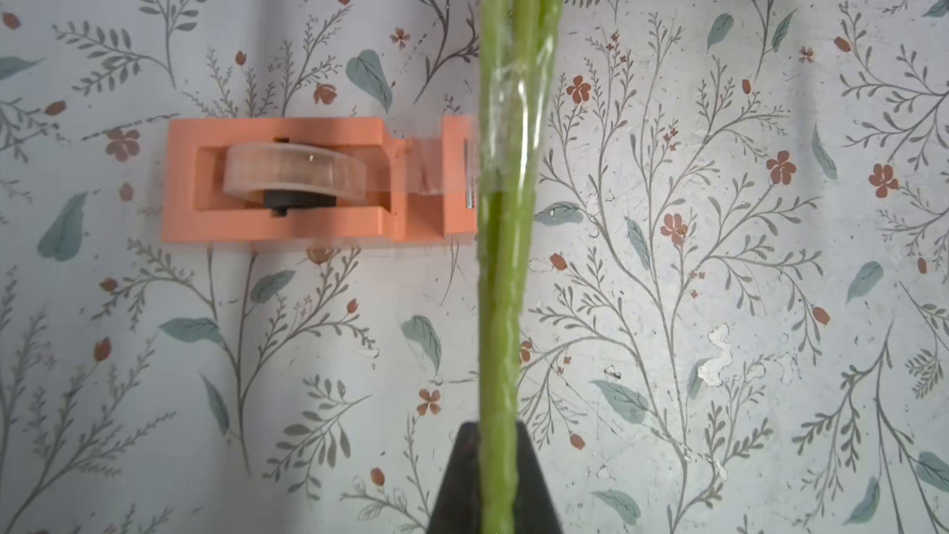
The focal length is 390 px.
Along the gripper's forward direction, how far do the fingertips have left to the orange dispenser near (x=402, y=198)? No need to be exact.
The orange dispenser near (x=402, y=198): 8 centimeters.
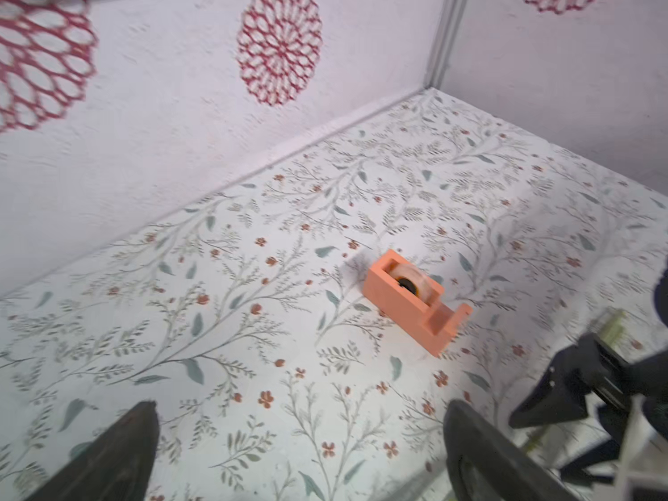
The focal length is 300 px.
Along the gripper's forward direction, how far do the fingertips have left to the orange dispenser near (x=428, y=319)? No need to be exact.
The orange dispenser near (x=428, y=319): 21 centimeters.
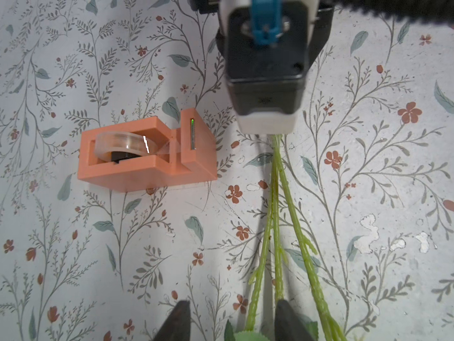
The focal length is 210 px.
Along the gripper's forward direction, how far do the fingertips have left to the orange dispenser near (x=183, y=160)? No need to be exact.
The orange dispenser near (x=183, y=160): 10 centimeters.
